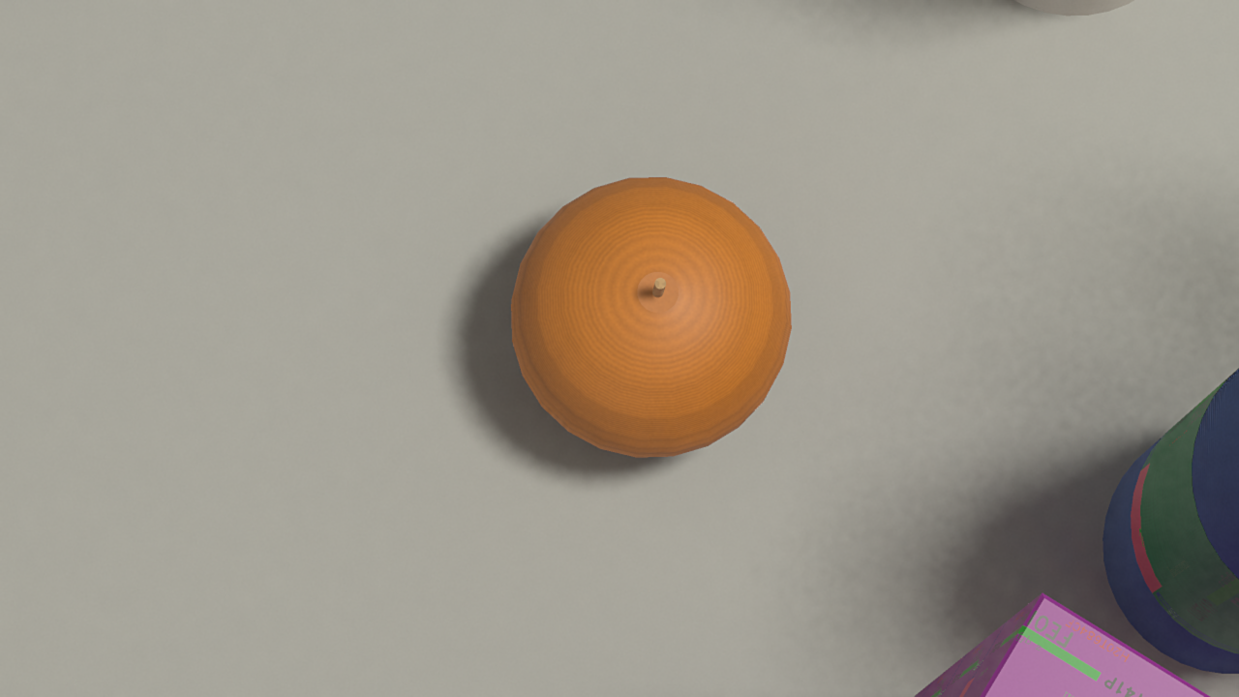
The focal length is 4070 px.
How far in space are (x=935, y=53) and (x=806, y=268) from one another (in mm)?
62

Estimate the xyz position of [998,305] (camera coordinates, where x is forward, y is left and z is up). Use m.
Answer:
(0.969, -0.090, 0.010)

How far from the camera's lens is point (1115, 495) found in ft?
3.137

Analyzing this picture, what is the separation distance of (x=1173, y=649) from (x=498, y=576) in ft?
0.519

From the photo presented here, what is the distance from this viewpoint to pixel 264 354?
959mm

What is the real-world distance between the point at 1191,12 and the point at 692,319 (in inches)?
6.44

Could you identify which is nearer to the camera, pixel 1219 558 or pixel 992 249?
pixel 1219 558

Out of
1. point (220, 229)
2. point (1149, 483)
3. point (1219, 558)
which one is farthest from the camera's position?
point (220, 229)

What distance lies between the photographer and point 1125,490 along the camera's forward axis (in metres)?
0.941

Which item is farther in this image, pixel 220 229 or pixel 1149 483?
pixel 220 229

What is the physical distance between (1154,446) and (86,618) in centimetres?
25.0

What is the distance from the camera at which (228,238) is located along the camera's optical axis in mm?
964

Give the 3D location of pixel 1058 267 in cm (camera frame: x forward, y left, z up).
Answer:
(97.2, -10.5, 1.9)

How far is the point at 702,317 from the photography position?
0.906m

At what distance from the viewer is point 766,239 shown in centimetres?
93.1

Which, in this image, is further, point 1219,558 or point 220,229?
point 220,229

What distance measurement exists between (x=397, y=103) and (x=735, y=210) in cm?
9.6

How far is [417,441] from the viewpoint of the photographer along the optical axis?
0.957 meters

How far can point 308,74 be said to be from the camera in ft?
3.189

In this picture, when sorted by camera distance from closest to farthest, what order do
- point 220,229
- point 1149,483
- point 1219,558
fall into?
point 1219,558 < point 1149,483 < point 220,229

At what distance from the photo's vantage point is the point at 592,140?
0.972 metres

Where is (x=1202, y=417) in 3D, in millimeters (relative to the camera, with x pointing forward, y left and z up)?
(849, -122, -14)

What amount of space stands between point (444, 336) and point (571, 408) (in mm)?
56
